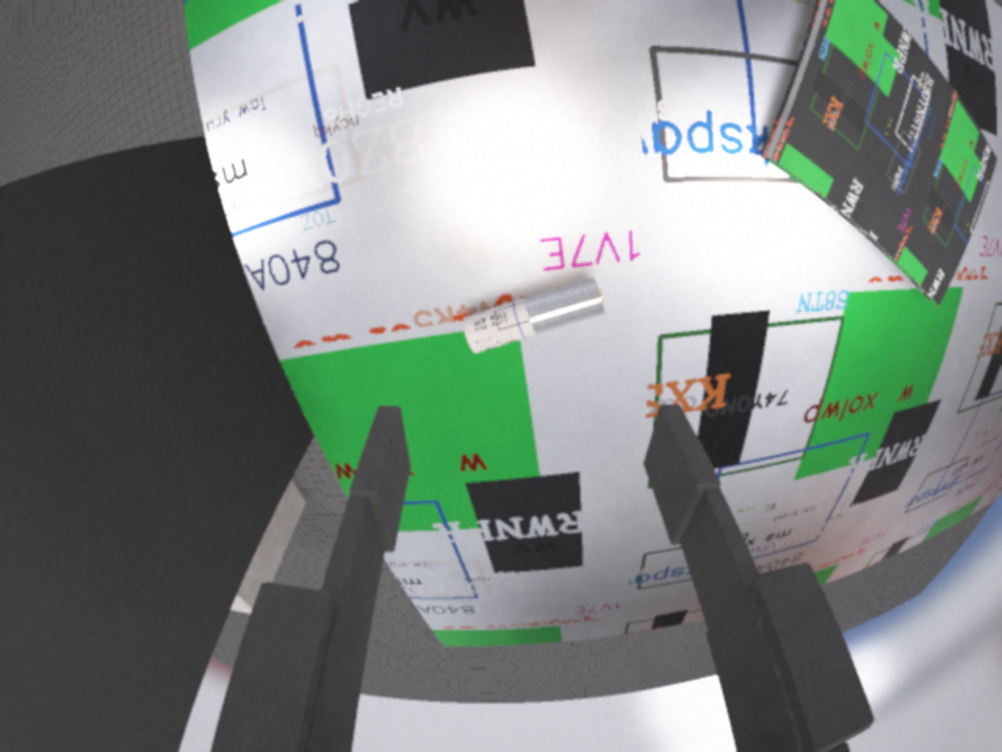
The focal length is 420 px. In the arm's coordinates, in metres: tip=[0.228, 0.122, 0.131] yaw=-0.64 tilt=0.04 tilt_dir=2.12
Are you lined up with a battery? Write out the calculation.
Battery: at (534, 315)
Going straight down, the gripper lands at: (524, 320)
Offset right in the picture ≈ 0.004 m
Offset up in the picture ≈ 0.003 m
Picture right, in the arm's axes = (cos(yaw), sin(yaw)) = (cos(-0.64), sin(-0.64)) = (0.802, -0.597)
Picture up, in the arm's axes = (-sin(yaw), cos(yaw)) = (0.597, 0.802)
Move = offset right × picture right + offset up × picture up = 0.004 × (0.802, -0.597) + 0.003 × (0.597, 0.802) = (0.005, 0.000) m
Goal = tip + move = (0.228, 0.122) + (0.005, 0.000) = (0.233, 0.122) m
Distance to move = √(0.005² + 0.000²) = 0.005 m
Lined up (within 0.02 m)? 0.005 < 0.02, so yes
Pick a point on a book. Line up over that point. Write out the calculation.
Book: at (879, 144)
Going straight down, the gripper lands at: (524, 320)
Offset right in the picture ≈ 0.184 m
Offset up in the picture ≈ 0.112 m
Picture right, in the arm's axes = (cos(yaw), sin(yaw)) = (cos(-0.64), sin(-0.64)) = (0.802, -0.597)
Picture up, in the arm's axes = (-sin(yaw), cos(yaw)) = (0.597, 0.802)
Move = offset right × picture right + offset up × picture up = 0.184 × (0.802, -0.597) + 0.112 × (0.597, 0.802) = (0.214, -0.020) m
Goal = tip + move = (0.228, 0.122) + (0.214, -0.020) = (0.442, 0.102) m
Distance to move = √(0.214² + (-0.020)²) = 0.215 m
Lined up before the move (within 0.02 m)? 0.215 ≥ 0.02, so no
